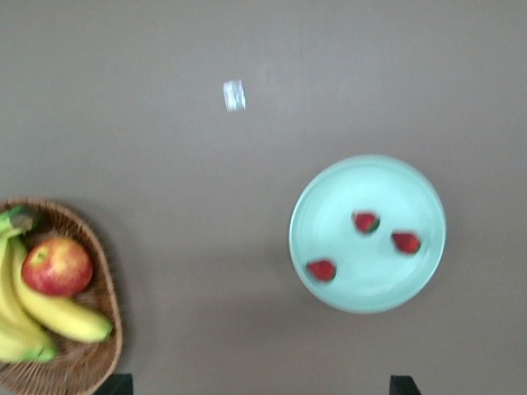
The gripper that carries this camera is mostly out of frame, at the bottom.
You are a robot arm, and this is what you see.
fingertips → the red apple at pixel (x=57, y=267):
44.3 centimetres
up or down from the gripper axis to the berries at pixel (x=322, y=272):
down
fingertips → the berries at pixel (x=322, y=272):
39.2 centimetres
